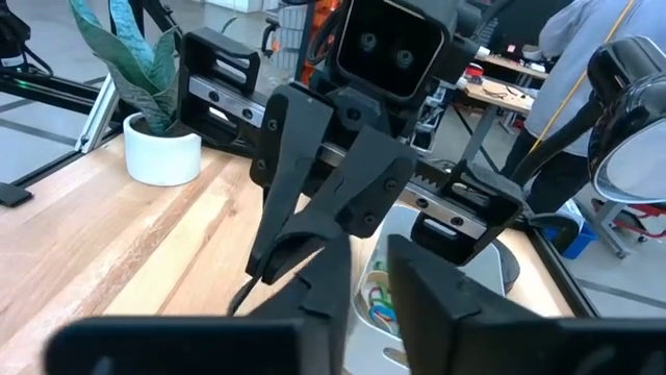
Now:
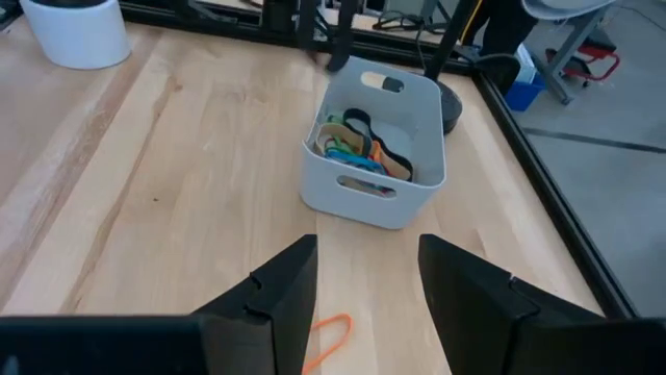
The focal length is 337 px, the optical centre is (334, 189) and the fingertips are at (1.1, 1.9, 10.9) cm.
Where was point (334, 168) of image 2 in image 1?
[382, 338]
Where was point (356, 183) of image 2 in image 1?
[403, 357]
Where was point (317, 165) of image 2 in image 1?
[367, 334]
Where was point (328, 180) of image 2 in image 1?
[374, 351]
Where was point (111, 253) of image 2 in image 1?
out of view
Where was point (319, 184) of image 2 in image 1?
[366, 355]
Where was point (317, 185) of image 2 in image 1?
[363, 355]
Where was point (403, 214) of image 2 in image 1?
out of view
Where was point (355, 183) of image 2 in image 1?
[402, 357]
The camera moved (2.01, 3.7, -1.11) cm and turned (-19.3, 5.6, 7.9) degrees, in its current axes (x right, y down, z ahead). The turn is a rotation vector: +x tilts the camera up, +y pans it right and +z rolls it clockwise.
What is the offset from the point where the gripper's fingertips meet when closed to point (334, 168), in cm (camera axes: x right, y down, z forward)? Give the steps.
In image 1: (382, 338)
Lens distortion: small
Corrected for the turn = (382, 338) rotated by (19.3, -5.6, -7.9) degrees = (357, 210)
Parallax in y = 210 - 168 = 42 px
Pixels from centre = 210 - 189 = 21 px
Depth = (focal length * move down - pixels from centre * move ahead) / parallax = (337 * 3.7 - 21 * (-1.11)) / 42 = (1246.9 - (-23.31)) / 42 = 1270.21 / 42 = 30.2 cm
Right of the camera = (x - centre x) * depth / focal length = (334 - 334) * 30.2 / 337 = 0.0 cm
Down from the camera = (y - centre y) * depth / focal length = (168 - 189) * 30.2 / 337 = -1.9 cm
From the fingertips = (right, down, depth) - fingertips = (0.0, -1.9, 30.2) - (1.1, 1.9, 10.9) = (-1.1, -3.8, 19.3) cm
If I closed now, would that point be between the fingertips? no
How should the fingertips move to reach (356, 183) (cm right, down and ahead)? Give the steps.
In image 1: (403, 357)
Lens distortion: small
Corrected for the turn = (403, 357) rotated by (19.3, -5.6, -7.9) degrees = (377, 223)
Parallax in y = 223 - 183 = 40 px
Pixels from centre = 223 - 189 = 34 px
Depth = (focal length * move down - pixels from centre * move ahead) / parallax = (337 * 3.7 - 34 * (-1.11)) / 40 = (1246.9 - (-37.74)) / 40 = 1284.64 / 40 = 32.1 cm
Right of the camera = (x - centre x) * depth / focal length = (356 - 334) * 32.1 / 337 = 2.1 cm
Down from the camera = (y - centre y) * depth / focal length = (183 - 189) * 32.1 / 337 = -0.6 cm
From the fingertips = (right, down, depth) - fingertips = (2.1, -0.6, 32.1) - (1.1, 1.9, 10.9) = (1.0, -2.5, 21.2) cm
If I closed now, would that point be between the fingertips? no
